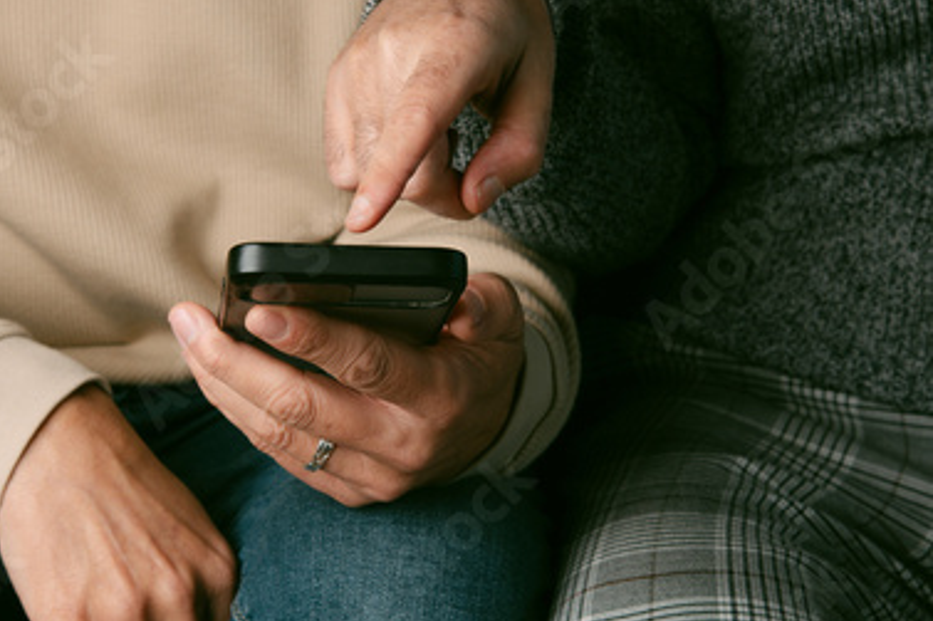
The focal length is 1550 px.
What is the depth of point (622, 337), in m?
0.705
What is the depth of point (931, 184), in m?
0.626
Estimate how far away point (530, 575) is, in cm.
58.4
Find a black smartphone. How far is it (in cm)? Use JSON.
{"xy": [345, 285], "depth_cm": 49.0}
